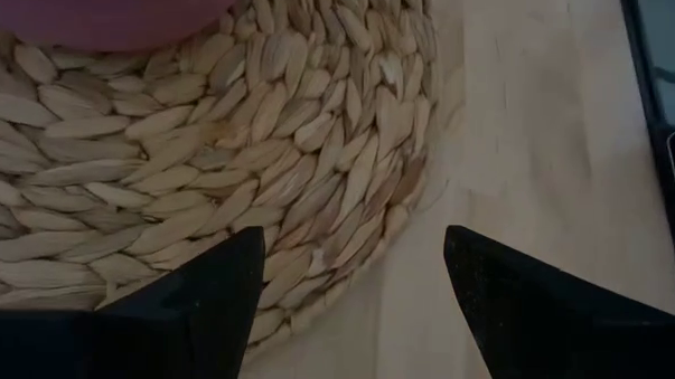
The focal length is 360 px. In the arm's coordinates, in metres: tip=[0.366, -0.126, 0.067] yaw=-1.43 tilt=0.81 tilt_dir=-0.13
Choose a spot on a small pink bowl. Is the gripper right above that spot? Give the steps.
Small pink bowl: at (64, 15)
Spot straight below the gripper: (313, 277)
Gap right in the picture ~ -0.102 m
Gap up in the picture ~ 0.077 m
Picture right, in the arm's axes = (cos(yaw), sin(yaw)) = (cos(-1.43), sin(-1.43)) = (0.140, -0.990)
Picture up, in the arm's axes = (-sin(yaw), cos(yaw)) = (0.990, 0.140)
Move = gap right * picture right + gap up * picture up = -0.102 * (0.140, -0.990) + 0.077 * (0.990, 0.140) = (0.062, 0.112) m
Goal = tip + move = (0.366, -0.126) + (0.062, 0.112) = (0.428, -0.014) m
Distance to move = sqrt(0.062**2 + 0.112**2) = 0.128 m
Lined up (within 0.02 m)? 0.128 >= 0.02, so no
